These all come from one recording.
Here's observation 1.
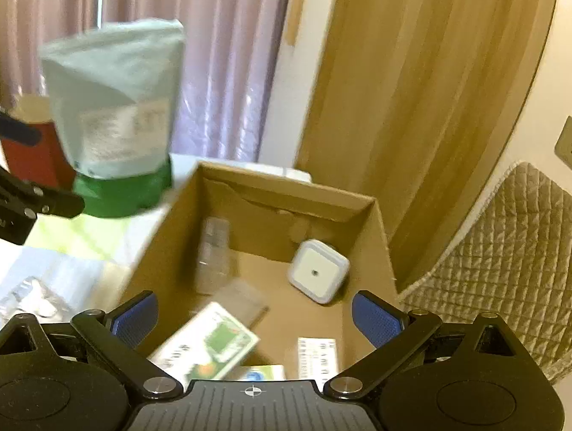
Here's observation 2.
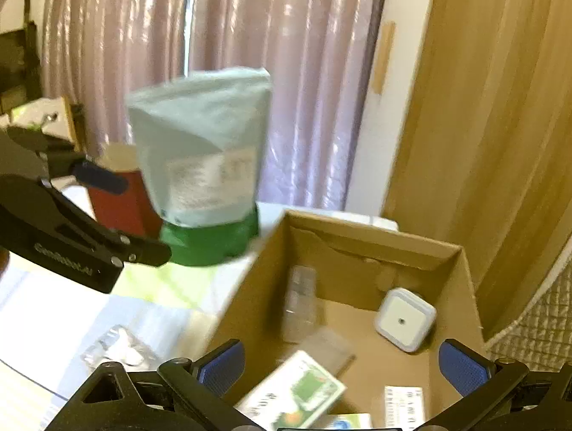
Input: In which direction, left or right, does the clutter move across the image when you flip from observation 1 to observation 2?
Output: right
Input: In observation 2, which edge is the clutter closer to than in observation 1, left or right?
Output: right
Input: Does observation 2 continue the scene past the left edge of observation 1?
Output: yes
